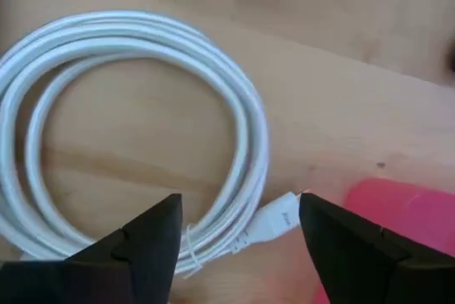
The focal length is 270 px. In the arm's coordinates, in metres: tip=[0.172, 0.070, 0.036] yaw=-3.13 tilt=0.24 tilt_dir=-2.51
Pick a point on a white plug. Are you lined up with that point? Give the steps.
White plug: pixel (275, 220)
Where the gripper would land: (215, 169)
Gap right in the picture ≈ 0.033 m
Gap up in the picture ≈ -0.028 m
Picture right, in the arm's axes = (cos(yaw), sin(yaw)) = (cos(-3.13), sin(-3.13)) = (-1.000, -0.012)
Picture up, in the arm's axes = (-sin(yaw), cos(yaw)) = (0.012, -1.000)
Move = gap right × picture right + gap up × picture up = 0.033 × (-1.000, -0.012) + (-0.028) × (0.012, -1.000) = (-0.033, 0.028) m
Target = tip + move = (0.172, 0.070) + (-0.033, 0.028) = (0.139, 0.098) m
Length of the move = √((-0.033)² + 0.028²) = 0.043 m
Lined up (within 0.02 m)? 0.043 ≥ 0.02, so no
